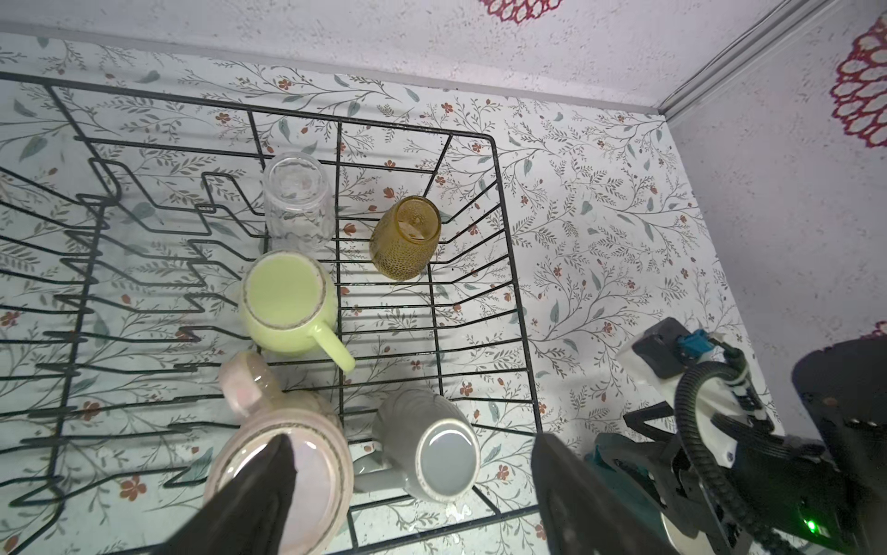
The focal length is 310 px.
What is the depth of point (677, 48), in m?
0.56
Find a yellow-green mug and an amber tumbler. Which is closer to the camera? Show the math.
Yellow-green mug: at (288, 290), depth ≈ 22.7 cm
Amber tumbler: at (404, 237), depth ≈ 29.5 cm
Comparison: 22.7 < 29.5
Answer: yellow-green mug
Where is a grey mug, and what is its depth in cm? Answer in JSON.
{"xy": [426, 459], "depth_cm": 22.6}
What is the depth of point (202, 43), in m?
0.42
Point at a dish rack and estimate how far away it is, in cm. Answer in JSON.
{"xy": [134, 236], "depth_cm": 32.6}
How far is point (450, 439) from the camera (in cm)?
23.4
